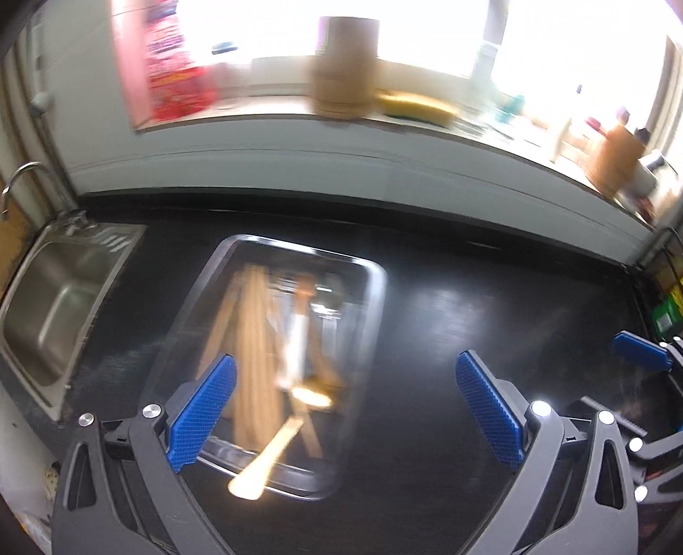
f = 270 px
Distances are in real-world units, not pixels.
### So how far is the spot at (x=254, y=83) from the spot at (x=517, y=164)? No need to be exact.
Roughly 42 cm.

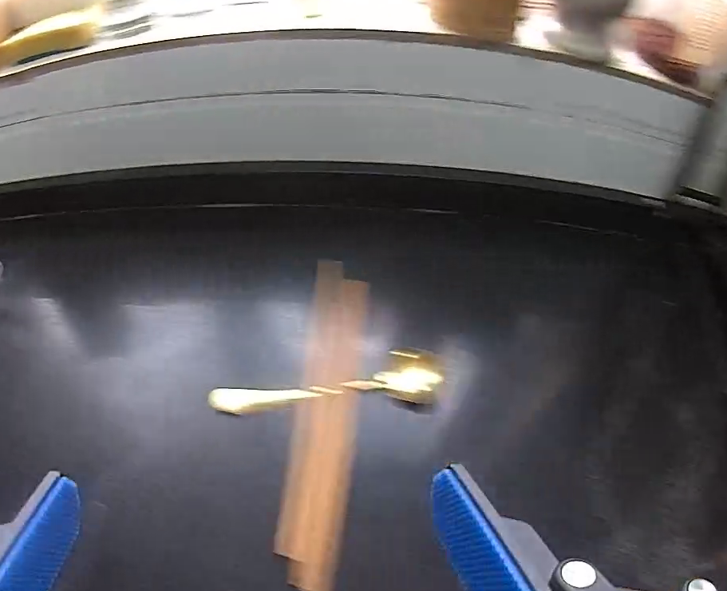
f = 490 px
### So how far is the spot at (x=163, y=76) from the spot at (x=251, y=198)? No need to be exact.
Roughly 15 cm.

